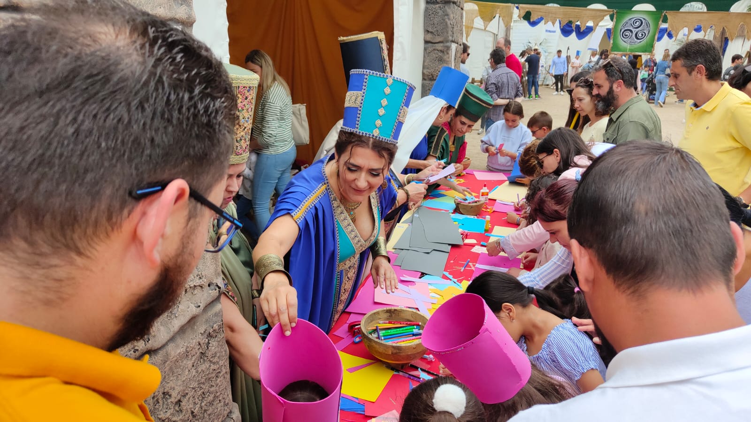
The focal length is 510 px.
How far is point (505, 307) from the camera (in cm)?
166.8
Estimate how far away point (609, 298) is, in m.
0.868
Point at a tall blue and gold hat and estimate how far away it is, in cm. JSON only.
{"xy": [376, 104], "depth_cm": 181.0}
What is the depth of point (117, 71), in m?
0.640
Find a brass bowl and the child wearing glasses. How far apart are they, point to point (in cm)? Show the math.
Brass bowl: at (391, 348), depth ≈ 145.0 cm
Child wearing glasses: at (506, 139), depth ≈ 401.3 cm
Offset across the image ≈ 135.9 cm
Depth offset = 401.3 - 145.0 = 256.3 cm
Distance = √(offset across the image² + depth offset²) = √(135.9² + 256.3²) = 290.1 cm
